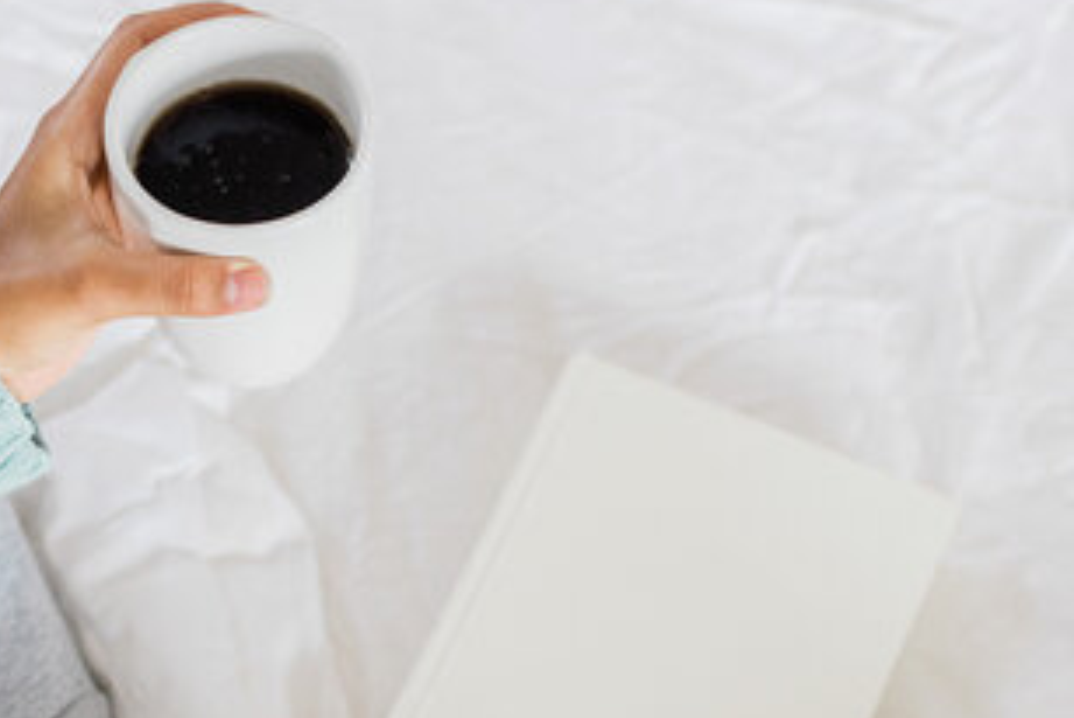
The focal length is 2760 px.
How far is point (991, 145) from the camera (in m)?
1.185
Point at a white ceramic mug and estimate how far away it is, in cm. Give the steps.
Location: (281, 243)
Opposite edges: (215, 19), (288, 380)
Size in pixels = sqrt((288 - 215)^2 + (380 - 19)^2) = 368 px
Real size ≈ 11.6 cm
Depth = focal length * real size / size in pixels = 2760 * 11.6 / 368 = 87.0 cm
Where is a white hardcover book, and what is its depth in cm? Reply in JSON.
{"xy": [645, 702], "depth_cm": 106.1}
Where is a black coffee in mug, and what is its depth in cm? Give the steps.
Location: (243, 152)
Opposite edges: (134, 162), (348, 145)
Size in pixels = sqrt((348 - 134)^2 + (162 - 145)^2) = 215 px
Real size ≈ 6.7 cm
Depth = focal length * real size / size in pixels = 2760 * 6.7 / 215 = 86.0 cm
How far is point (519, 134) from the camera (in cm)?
121.0
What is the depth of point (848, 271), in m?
1.173
